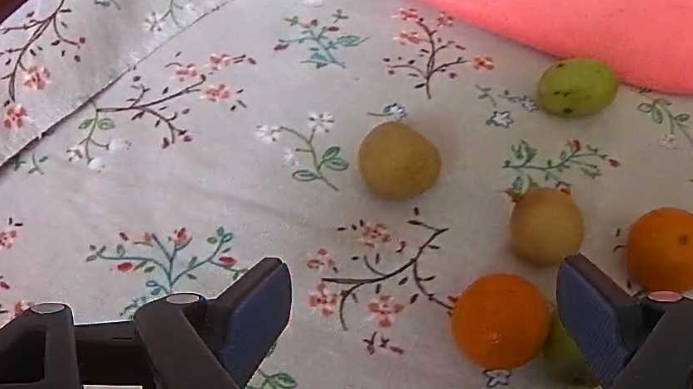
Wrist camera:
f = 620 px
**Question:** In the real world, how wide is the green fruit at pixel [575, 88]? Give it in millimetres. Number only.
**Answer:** 26

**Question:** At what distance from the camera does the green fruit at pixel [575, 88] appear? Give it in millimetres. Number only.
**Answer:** 264

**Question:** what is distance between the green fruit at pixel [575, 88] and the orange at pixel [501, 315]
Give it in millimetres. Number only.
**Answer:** 117

